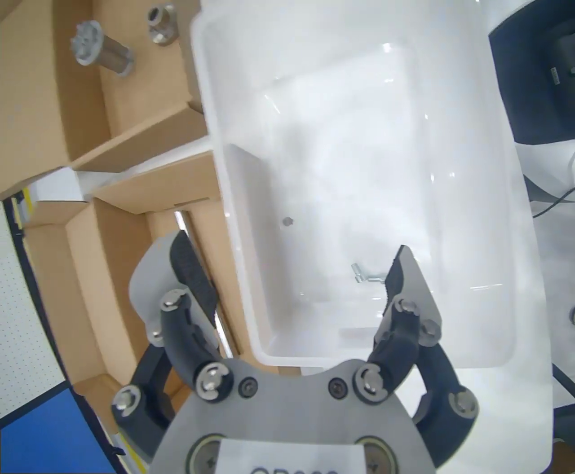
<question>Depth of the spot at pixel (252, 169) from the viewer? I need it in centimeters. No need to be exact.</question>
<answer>About 23 cm</answer>
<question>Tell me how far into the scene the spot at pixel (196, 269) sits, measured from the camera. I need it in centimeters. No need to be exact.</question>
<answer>About 11 cm</answer>
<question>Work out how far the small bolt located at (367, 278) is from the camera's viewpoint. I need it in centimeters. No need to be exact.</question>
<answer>About 25 cm</answer>
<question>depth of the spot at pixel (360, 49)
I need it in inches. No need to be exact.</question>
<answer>About 8 in</answer>
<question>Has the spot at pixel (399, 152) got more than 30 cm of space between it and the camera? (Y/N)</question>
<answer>N</answer>
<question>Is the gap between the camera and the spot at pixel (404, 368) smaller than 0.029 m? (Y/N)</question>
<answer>N</answer>
